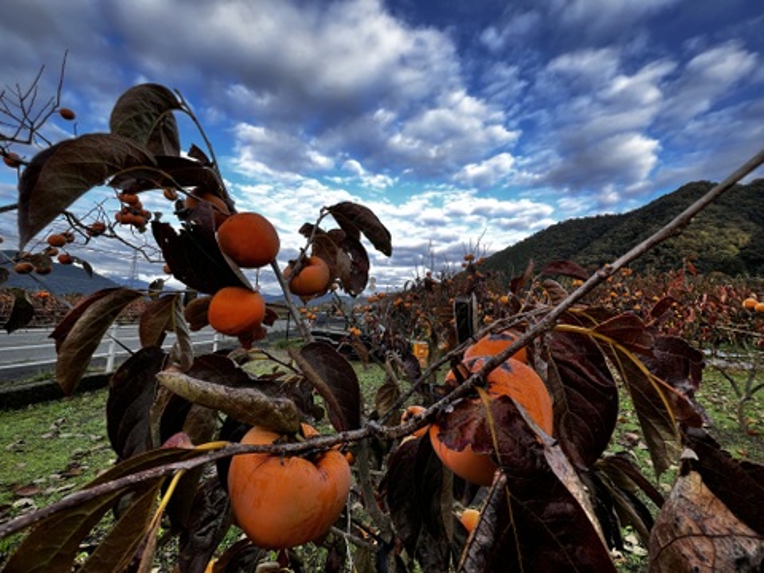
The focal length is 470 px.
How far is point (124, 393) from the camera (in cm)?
44.6
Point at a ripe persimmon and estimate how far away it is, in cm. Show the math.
Pixel: (497, 387)
Opposite edges: (454, 471), (534, 371)
Span in pixels = sqrt((534 - 454)^2 + (471 - 371)^2) = 128 px
Actual span ≈ 8.7 cm
Depth = focal length * actual span / span in pixels = 470 * 8.7 / 128 = 31.9 cm
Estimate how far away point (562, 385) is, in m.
0.339
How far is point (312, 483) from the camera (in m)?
0.321
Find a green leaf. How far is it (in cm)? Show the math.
Pixel: (70, 175)
Opposite edges: (19, 210), (129, 140)
Span in pixels = sqrt((129 - 19)^2 + (210 - 140)^2) = 130 px
Actual span ≈ 9.2 cm
Depth = focal length * actual span / span in pixels = 470 * 9.2 / 130 = 33.3 cm
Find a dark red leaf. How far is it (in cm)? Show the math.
Pixel: (581, 397)
Opposite edges: (572, 333), (591, 465)
Span in pixels = sqrt((591 - 572)^2 + (465 - 333)^2) = 133 px
Actual span ≈ 9.6 cm
Depth = focal length * actual span / span in pixels = 470 * 9.6 / 133 = 33.9 cm
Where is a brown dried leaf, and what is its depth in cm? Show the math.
Pixel: (236, 401)
Opposite edges: (156, 376), (298, 422)
Span in pixels = sqrt((298 - 156)^2 + (422 - 376)^2) = 149 px
Actual span ≈ 9.0 cm
Depth = focal length * actual span / span in pixels = 470 * 9.0 / 149 = 28.4 cm
